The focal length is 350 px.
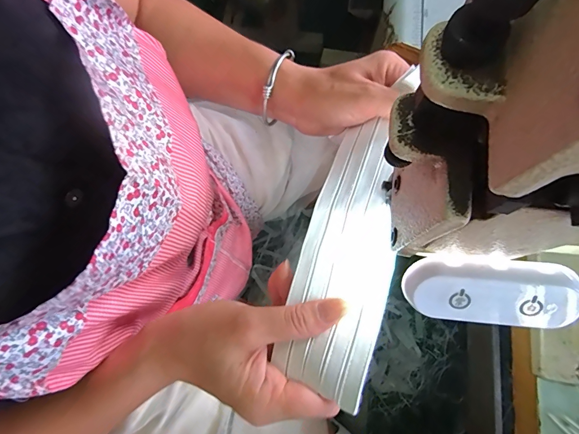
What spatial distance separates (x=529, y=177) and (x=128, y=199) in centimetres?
16.8

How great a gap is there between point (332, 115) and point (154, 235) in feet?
0.543

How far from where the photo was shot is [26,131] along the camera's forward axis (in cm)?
17.4

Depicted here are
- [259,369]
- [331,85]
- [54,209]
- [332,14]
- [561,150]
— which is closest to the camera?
[561,150]

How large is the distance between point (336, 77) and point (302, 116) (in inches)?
1.68

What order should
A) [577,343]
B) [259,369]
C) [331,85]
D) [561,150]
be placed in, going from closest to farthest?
[561,150] < [259,369] < [331,85] < [577,343]

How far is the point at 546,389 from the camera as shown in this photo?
35.2 cm

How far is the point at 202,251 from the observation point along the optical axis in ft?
1.326

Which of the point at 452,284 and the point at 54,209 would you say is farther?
the point at 54,209

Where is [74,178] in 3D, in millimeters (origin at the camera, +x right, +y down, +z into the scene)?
(-118, -21, 193)

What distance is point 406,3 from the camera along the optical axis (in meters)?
0.465

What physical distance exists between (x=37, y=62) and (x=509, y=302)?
256mm

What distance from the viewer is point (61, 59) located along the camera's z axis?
18.1 centimetres

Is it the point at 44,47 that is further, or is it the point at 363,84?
the point at 363,84

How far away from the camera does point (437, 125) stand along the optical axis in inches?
4.61

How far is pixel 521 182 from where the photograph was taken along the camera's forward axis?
0.078 m

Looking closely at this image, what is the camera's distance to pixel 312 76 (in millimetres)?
296

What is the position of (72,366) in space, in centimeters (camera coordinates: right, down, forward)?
(-14.2, 9.7, 22.7)

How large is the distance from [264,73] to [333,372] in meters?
0.249

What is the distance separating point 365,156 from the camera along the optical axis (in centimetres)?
26.9

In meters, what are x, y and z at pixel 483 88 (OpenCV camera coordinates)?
(0.047, -0.031, 0.086)

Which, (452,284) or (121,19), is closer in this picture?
(452,284)

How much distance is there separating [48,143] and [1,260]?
0.064m
